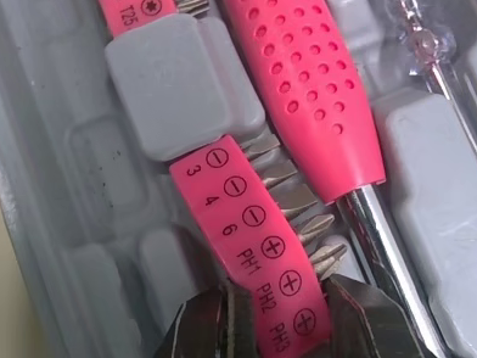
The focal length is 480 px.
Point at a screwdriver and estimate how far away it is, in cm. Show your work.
Position in the image: (299, 61)
Endpoints: (299, 167), (376, 133)
Apparent size = √((376 - 299)² + (167 - 133)²) = 84 px
Physical size ≈ 1.8 cm
Depth = focal length · physical size / apparent size = 480 · 1.8 / 84 = 10.3 cm
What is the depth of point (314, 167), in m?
0.105
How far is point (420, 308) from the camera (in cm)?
10.1
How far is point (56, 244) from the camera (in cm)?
10.2
